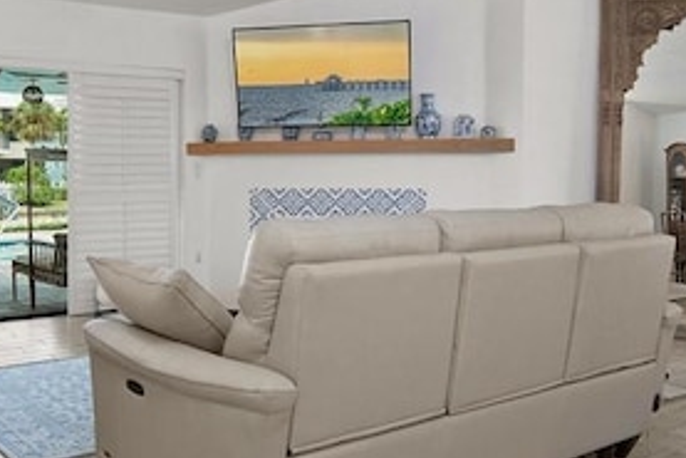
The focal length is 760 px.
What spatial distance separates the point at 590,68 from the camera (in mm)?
5915

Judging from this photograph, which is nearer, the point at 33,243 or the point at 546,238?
the point at 546,238

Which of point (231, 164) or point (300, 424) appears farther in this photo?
point (231, 164)

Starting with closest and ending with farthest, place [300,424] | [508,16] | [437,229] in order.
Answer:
[300,424] < [437,229] < [508,16]

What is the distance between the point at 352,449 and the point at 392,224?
638mm

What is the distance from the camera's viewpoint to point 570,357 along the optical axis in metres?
2.79

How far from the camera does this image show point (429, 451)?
231 cm

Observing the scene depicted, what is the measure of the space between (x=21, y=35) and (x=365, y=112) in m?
2.78

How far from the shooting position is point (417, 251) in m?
2.25

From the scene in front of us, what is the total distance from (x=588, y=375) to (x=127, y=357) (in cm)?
167

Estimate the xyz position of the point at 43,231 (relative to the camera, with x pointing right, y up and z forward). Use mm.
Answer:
(-2538, -20, 6154)

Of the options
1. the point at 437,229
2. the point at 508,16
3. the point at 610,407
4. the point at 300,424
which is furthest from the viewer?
the point at 508,16

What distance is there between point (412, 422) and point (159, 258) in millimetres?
4723

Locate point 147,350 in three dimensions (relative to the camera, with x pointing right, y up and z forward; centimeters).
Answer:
(-57, -35, 216)

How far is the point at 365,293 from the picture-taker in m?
2.05

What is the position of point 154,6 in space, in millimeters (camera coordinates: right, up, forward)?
(-1596, 1873, 6258)

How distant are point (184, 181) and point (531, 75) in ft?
9.78

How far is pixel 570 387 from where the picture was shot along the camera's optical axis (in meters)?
2.80

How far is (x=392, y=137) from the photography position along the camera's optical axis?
6256 millimetres

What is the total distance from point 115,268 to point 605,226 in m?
1.80

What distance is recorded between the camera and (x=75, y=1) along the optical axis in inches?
232

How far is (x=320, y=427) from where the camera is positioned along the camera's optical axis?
2011mm

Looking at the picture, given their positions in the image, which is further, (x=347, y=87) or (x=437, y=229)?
(x=347, y=87)
